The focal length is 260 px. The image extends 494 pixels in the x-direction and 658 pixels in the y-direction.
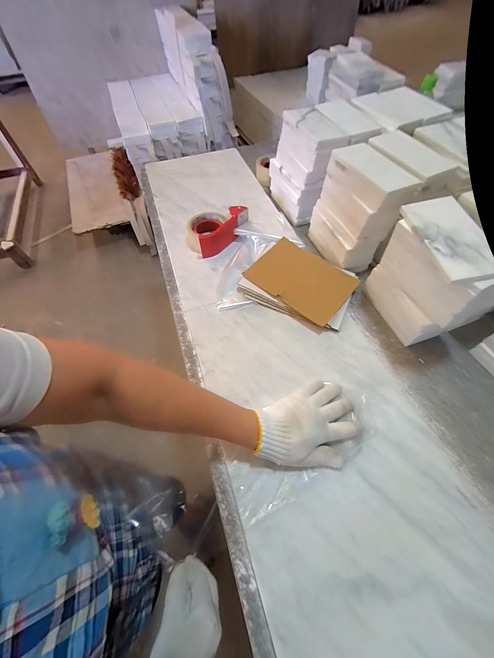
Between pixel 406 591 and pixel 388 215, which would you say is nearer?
pixel 406 591

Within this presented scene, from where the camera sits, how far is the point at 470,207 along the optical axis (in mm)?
426

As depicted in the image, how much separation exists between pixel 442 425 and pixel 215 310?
43.6 cm

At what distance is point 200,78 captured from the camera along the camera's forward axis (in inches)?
55.95

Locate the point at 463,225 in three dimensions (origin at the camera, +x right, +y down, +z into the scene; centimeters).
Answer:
(31.0, -14.9, 37.9)

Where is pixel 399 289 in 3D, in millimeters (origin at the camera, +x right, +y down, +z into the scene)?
(268, -69, 467)

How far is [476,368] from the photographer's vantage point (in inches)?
18.88

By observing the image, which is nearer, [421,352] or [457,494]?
[457,494]

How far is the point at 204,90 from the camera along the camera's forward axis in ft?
4.873

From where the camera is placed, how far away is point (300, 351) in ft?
1.585

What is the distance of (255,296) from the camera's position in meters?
0.537

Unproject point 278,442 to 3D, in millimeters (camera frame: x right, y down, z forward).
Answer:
(42, 152, 356)

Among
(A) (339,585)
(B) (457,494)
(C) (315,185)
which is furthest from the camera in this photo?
(C) (315,185)

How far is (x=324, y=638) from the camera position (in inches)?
11.57

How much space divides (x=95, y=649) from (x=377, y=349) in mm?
505

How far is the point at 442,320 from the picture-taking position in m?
0.399

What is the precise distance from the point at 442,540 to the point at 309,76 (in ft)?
9.179

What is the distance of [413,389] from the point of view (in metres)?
0.456

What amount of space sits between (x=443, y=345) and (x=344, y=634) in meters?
0.462

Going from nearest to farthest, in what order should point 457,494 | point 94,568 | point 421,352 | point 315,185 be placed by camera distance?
point 94,568 < point 457,494 < point 421,352 < point 315,185

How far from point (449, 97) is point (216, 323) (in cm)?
124.6

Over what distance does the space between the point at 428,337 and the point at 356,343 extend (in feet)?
0.493

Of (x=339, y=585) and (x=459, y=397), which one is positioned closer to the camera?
(x=339, y=585)
